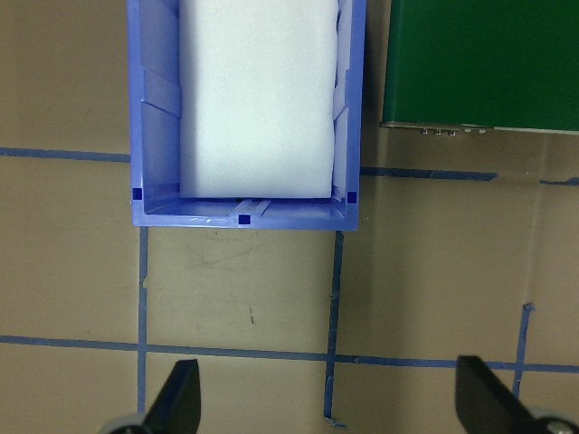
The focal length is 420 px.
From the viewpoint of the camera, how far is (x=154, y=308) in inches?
20.64

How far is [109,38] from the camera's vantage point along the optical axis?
48.4 cm

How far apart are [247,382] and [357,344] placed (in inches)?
5.85

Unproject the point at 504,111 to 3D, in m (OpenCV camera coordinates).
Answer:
(0.211, -0.106, 0.418)

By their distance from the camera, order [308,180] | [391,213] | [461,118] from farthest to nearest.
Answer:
[391,213]
[308,180]
[461,118]

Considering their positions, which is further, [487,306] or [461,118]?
[487,306]

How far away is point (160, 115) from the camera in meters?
0.401

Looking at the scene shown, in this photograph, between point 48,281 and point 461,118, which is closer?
point 461,118

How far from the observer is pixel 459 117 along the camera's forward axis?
0.419 meters

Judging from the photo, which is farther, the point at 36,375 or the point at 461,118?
the point at 36,375

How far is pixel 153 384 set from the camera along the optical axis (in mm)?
537

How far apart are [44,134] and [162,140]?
0.634 ft

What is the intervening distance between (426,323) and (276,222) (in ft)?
0.877

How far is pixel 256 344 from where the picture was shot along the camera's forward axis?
52.7cm

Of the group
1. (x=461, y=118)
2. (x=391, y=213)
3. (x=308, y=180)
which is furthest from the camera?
(x=391, y=213)

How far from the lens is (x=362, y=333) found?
0.522 m

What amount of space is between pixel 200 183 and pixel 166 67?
0.124 meters

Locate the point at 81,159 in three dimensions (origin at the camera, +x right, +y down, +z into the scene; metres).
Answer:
(-0.254, -0.070, 0.503)

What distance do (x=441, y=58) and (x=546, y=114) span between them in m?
0.120

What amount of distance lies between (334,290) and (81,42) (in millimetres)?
418

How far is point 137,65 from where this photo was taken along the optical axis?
35.3cm

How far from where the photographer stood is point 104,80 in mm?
491

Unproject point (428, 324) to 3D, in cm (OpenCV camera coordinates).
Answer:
(16.8, 13.2, 51.9)
